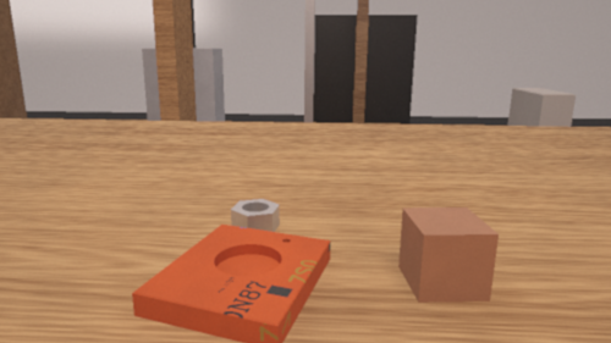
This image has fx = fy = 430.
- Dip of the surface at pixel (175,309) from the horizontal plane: 89°
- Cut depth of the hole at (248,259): 0.006 m
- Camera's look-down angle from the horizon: 16°
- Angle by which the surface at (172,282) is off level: 0°
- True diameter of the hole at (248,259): 0.031 m
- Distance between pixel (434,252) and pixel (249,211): 0.110 m
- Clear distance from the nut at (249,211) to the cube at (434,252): 0.075 m
